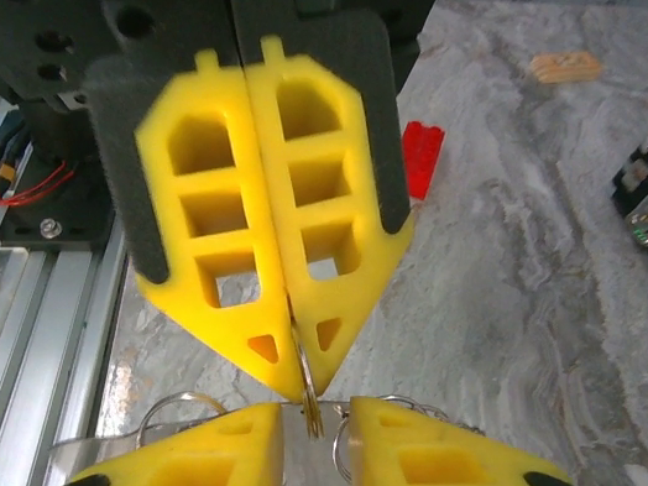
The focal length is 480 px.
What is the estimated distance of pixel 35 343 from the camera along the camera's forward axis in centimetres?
27.9

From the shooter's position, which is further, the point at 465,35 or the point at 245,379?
the point at 465,35

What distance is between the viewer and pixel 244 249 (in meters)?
0.085

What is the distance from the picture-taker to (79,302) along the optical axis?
0.299 metres

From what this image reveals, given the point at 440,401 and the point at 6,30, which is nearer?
the point at 6,30

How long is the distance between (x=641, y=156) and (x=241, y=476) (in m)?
0.376

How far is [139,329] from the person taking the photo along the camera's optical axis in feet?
0.947

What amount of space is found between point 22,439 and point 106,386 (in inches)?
1.84

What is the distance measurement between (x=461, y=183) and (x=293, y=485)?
0.832 ft

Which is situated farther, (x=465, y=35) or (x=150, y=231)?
(x=465, y=35)

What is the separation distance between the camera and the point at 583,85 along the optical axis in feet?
1.583

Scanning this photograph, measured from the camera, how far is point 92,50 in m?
0.095

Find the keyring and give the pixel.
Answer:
(306, 380)

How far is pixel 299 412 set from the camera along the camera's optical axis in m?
0.264

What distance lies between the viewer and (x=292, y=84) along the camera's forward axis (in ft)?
0.275

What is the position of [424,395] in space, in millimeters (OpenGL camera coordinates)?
(58, -88, -279)

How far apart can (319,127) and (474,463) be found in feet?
0.203

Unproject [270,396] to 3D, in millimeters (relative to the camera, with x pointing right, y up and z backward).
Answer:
(-30, -86, -271)
